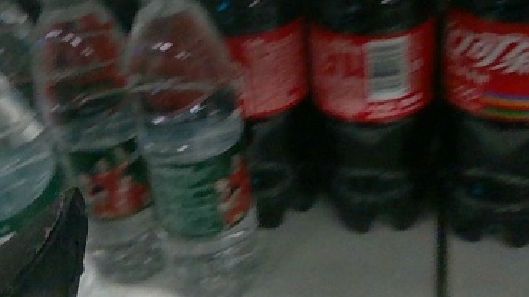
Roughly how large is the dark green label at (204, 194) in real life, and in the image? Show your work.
Real size ≈ 5.5 cm
Edge pixels: (157, 208), (250, 182)
Size in pixels = √((250 − 157)² + (208 − 182)²) = 97 px
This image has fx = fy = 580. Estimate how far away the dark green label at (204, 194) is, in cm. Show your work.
Depth = focal length × real size ÷ size in pixels = 580 × 5.5 ÷ 97 = 32.9 cm
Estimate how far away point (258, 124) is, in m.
0.370
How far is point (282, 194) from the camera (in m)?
0.404
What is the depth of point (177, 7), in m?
0.296
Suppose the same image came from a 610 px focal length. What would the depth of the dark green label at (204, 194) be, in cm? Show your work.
Depth = focal length × real size ÷ size in pixels = 610 × 5.5 ÷ 97 = 34.6 cm
